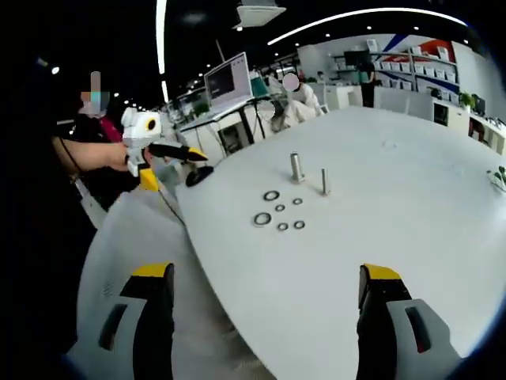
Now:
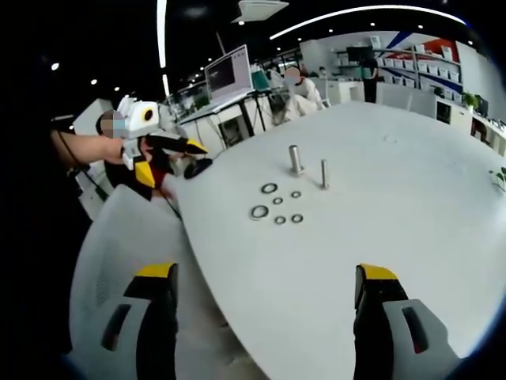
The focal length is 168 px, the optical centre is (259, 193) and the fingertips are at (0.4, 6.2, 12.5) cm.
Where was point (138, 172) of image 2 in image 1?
[143, 178]
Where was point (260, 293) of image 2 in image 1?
[264, 297]
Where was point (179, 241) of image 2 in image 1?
[183, 247]
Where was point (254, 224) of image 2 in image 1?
[257, 231]
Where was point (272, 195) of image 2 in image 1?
[274, 202]
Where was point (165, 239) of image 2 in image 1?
[169, 245]
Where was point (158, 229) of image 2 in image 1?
[162, 237]
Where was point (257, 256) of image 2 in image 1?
[261, 262]
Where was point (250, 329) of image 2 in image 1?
[255, 332]
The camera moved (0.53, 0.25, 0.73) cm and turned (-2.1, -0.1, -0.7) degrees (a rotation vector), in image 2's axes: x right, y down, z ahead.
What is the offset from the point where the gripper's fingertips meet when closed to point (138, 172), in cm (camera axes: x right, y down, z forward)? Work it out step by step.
Same point in image 1: (143, 178)
Lens distortion: too large to triangulate
Depth ≈ 20.5 cm
Right of the camera ≈ -18.2 cm
Down from the camera ≈ -3.2 cm
From the fingertips = (right, down, depth) − fingertips = (-18.2, -3.2, 20.5) − (0.4, 6.2, 12.5) = (-18.6, -9.4, 8.0) cm
If I closed now, would that point be between the fingertips? no
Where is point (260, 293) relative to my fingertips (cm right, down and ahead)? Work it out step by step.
Same point in image 1: (264, 297)
Lens distortion: too large to triangulate
Depth ≈ 18.3 cm
Right of the camera ≈ 0.2 cm
Down from the camera ≈ 12.4 cm
From the fingertips = (right, down, depth) − fingertips = (0.2, 12.4, 18.3) − (0.4, 6.2, 12.5) = (-0.2, 6.2, 5.8) cm
If I closed now, would that point be between the fingertips? no
